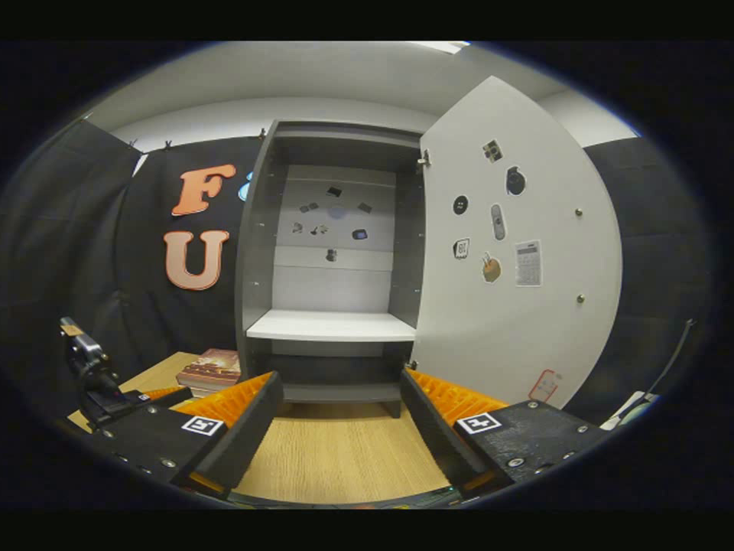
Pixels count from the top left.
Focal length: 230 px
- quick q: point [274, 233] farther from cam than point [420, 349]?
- Yes
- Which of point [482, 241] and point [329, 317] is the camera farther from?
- point [329, 317]
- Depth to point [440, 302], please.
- Roughly 0.442 meters from the viewpoint.
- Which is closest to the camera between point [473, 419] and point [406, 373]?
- The closer one is point [473, 419].
